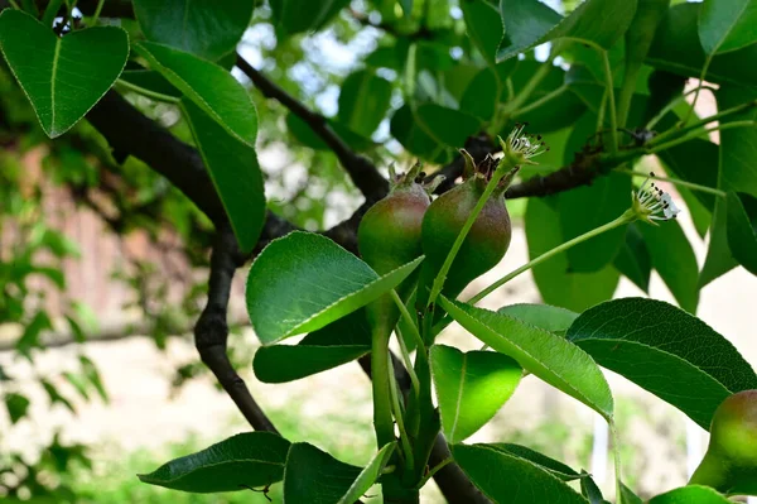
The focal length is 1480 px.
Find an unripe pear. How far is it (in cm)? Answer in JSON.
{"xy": [477, 238], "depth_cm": 35.2}
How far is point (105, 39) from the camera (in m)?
0.422
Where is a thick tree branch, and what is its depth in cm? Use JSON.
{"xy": [220, 327], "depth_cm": 48.7}
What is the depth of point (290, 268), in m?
0.331
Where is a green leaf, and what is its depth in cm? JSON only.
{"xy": [311, 286], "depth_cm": 32.8}
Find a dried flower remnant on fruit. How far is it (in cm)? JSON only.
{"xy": [652, 204], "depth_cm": 37.7}
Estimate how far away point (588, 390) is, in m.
0.323
